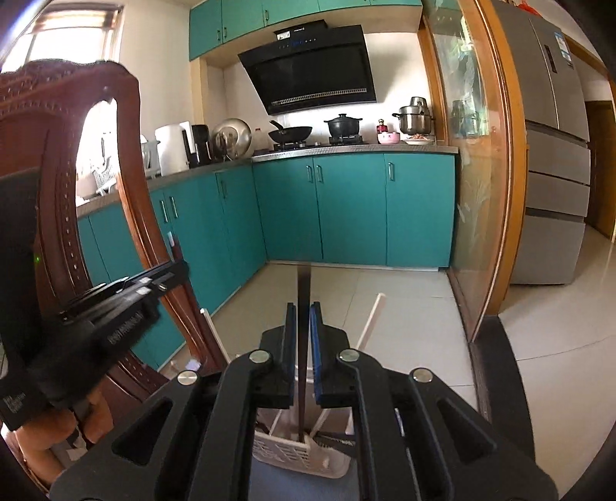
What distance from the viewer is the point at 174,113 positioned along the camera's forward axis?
1.345m

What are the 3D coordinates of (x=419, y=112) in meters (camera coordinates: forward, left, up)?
(1.271, -0.778, 0.932)

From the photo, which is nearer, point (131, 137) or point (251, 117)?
point (131, 137)

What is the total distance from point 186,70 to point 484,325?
8.561 ft

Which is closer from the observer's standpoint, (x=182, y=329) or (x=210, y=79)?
(x=182, y=329)

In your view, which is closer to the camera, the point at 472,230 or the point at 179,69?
the point at 472,230

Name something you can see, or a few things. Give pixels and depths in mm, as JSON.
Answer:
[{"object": "white slotted basket", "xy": [285, 453], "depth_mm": 173}]

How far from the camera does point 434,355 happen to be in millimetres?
818

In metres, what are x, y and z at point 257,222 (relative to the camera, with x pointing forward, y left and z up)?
(1.594, 0.325, 0.191)

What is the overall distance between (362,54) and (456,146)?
85.7 cm

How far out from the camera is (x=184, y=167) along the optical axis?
3.411ft

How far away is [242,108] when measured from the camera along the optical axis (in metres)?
1.779

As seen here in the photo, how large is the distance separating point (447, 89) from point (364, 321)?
1.491m

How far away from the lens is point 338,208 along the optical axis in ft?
4.655

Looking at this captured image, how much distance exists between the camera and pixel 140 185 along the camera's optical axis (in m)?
0.246

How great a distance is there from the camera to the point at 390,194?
4.202ft

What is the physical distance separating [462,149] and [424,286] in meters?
0.829

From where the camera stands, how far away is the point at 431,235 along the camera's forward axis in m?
1.290
